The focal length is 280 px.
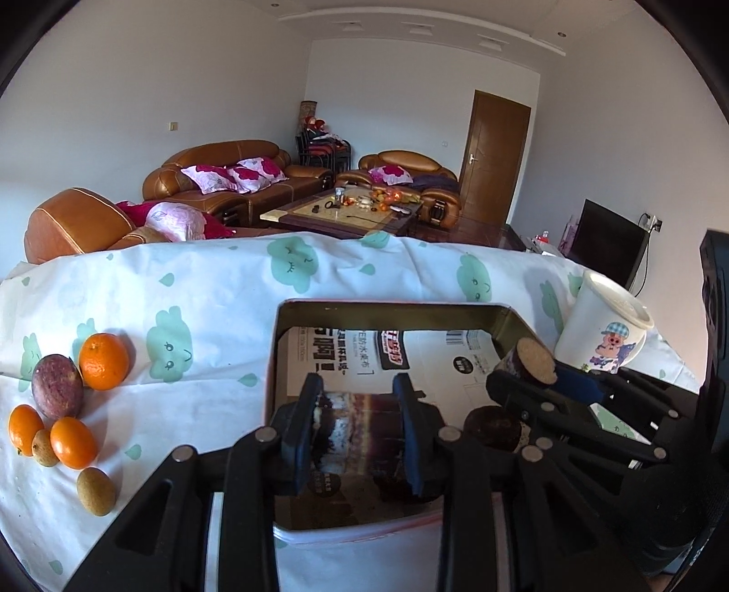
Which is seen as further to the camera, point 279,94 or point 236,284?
point 279,94

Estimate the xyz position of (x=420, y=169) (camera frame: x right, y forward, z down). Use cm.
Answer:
(87.3, 339.6, -194.1)

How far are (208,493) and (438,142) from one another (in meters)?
4.464

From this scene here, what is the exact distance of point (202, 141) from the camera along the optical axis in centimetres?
220.6

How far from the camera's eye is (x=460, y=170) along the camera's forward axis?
3627 millimetres

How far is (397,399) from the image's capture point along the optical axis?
4.01 inches

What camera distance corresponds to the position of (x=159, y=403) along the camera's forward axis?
0.501ft

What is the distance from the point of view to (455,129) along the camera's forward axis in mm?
3306

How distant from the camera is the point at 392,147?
368.9cm

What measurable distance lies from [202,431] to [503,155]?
15.189 ft

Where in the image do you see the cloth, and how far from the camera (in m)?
(219, 346), 0.200 m

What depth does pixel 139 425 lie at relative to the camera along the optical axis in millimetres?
134

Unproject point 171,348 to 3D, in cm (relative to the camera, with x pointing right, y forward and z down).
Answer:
(-15.0, 18.8, 3.0)

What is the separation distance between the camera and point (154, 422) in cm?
14.0

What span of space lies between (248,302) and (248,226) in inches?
83.58

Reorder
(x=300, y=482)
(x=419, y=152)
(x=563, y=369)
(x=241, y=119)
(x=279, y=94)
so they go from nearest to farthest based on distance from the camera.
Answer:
(x=300, y=482), (x=563, y=369), (x=241, y=119), (x=279, y=94), (x=419, y=152)

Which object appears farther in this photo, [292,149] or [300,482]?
[292,149]

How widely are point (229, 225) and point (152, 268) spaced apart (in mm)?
1920
